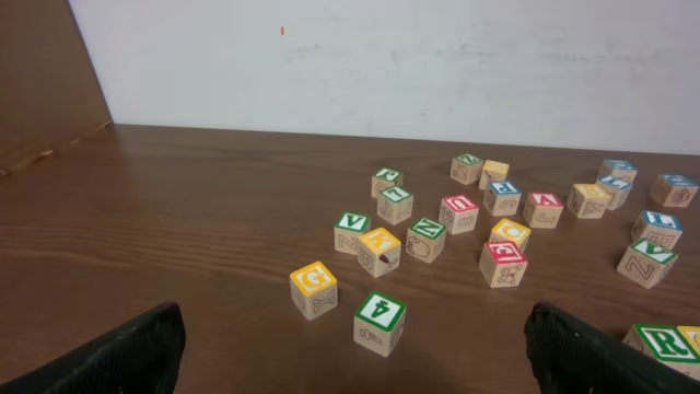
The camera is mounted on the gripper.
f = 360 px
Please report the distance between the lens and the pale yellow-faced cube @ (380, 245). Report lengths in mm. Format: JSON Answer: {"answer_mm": 329}
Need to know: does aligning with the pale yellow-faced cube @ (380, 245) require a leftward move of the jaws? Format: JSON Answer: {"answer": false}
